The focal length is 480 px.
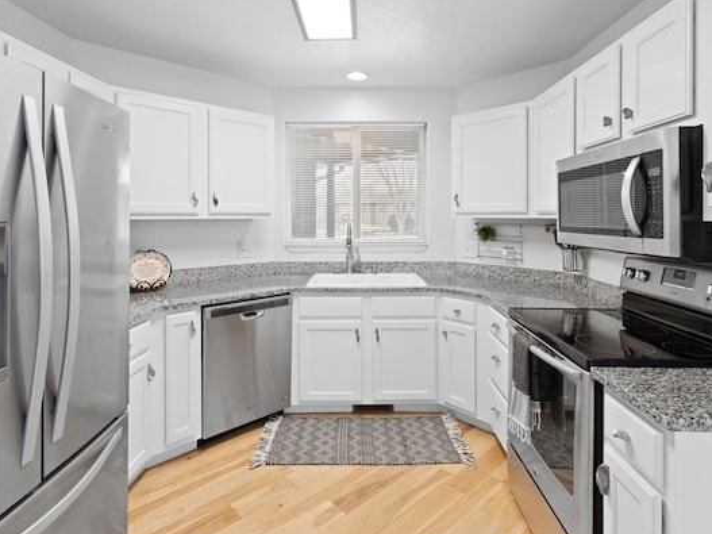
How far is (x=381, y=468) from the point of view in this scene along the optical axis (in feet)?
8.35

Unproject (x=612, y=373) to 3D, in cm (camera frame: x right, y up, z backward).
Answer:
(74, -31, -138)

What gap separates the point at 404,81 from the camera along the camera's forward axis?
366 centimetres

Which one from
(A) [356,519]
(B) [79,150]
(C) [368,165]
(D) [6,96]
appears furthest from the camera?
(C) [368,165]

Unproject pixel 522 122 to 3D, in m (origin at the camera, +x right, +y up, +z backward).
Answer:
(1.02, 0.89, -2.99)

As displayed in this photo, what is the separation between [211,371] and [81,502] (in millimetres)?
1473

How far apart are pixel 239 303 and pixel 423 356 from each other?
1240 mm

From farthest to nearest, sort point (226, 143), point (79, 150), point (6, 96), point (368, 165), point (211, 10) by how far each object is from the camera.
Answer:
point (368, 165) > point (226, 143) > point (211, 10) > point (79, 150) > point (6, 96)

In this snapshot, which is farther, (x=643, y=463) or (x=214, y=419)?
(x=214, y=419)

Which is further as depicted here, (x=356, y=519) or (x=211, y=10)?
(x=211, y=10)

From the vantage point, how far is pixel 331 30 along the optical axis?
2.60m

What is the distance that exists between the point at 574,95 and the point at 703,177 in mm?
1146

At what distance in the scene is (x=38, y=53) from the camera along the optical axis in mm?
2112

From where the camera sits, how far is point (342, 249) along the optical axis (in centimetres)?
392

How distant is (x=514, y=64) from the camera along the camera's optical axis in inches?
129

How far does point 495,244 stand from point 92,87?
2715mm

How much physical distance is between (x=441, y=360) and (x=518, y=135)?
151 cm

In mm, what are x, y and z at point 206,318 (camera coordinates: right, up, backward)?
(-847, -291, -2745)

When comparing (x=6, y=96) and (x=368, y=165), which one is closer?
(x=6, y=96)

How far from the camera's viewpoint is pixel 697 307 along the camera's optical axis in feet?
5.35

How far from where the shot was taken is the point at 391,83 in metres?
3.69

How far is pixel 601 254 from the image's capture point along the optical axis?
2.68 meters

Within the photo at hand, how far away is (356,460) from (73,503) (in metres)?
1.59
